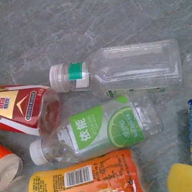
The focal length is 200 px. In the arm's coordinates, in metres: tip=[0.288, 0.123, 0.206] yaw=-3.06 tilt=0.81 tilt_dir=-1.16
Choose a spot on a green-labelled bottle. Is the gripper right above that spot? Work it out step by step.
Green-labelled bottle: pixel (106, 126)
Where the gripper would land: (108, 165)
Gap right in the picture ≈ 0.000 m
Gap up in the picture ≈ 0.041 m
Picture right, in the arm's axes = (cos(yaw), sin(yaw)) = (cos(-3.06), sin(-3.06)) = (-0.997, -0.082)
Picture up, in the arm's axes = (-sin(yaw), cos(yaw)) = (0.082, -0.997)
Move = gap right · picture right + gap up · picture up = 0.000 · (-0.997, -0.082) + 0.041 · (0.082, -0.997) = (0.003, -0.041) m
Target = tip + move = (0.288, 0.123) + (0.003, -0.041) = (0.291, 0.082) m
Distance to move = √(0.003² + (-0.041)²) = 0.041 m
Lined up (within 0.02 m)? 0.041 ≥ 0.02, so no
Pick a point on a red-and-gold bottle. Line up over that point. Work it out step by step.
Red-and-gold bottle: pixel (2, 107)
Where the gripper would land: (108, 165)
Gap right in the picture ≈ -0.131 m
Gap up in the picture ≈ 0.071 m
Picture right, in the arm's axes = (cos(yaw), sin(yaw)) = (cos(-3.06), sin(-3.06)) = (-0.997, -0.082)
Picture up, in the arm's axes = (-sin(yaw), cos(yaw)) = (0.082, -0.997)
Move = gap right · picture right + gap up · picture up = -0.131 · (-0.997, -0.082) + 0.071 · (0.082, -0.997) = (0.136, -0.060) m
Target = tip + move = (0.288, 0.123) + (0.136, -0.060) = (0.424, 0.063) m
Distance to move = √(0.136² + (-0.060)²) = 0.149 m
Lined up already (within 0.02 m)? 0.149 ≥ 0.02, so no
